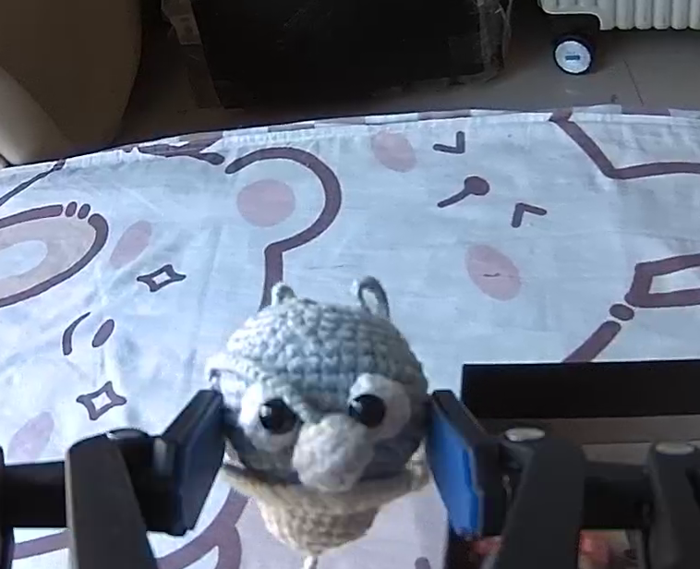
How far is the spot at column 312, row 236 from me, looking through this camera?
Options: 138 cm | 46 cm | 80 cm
46 cm
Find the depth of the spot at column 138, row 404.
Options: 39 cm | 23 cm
39 cm
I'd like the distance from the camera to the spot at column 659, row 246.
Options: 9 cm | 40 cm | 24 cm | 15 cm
40 cm
